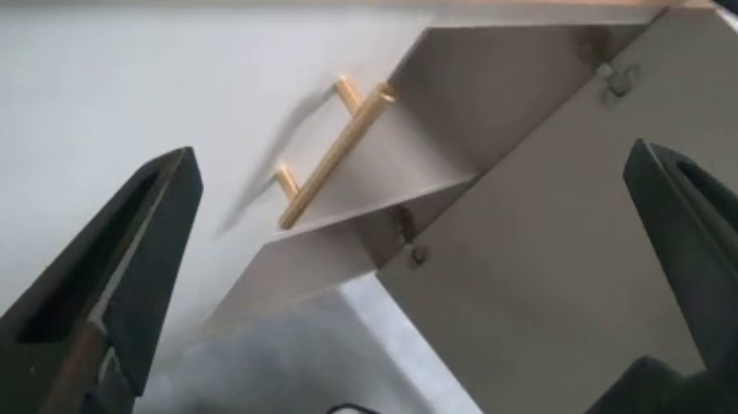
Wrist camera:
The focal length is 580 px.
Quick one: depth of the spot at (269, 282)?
86.2 cm
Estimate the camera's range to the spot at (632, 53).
61.1 cm
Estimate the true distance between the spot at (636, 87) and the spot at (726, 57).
8.9 cm
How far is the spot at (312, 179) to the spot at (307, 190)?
0.9 cm
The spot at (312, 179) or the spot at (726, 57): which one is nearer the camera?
the spot at (312, 179)
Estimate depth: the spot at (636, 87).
62.1 cm
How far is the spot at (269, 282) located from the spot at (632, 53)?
56.6 cm
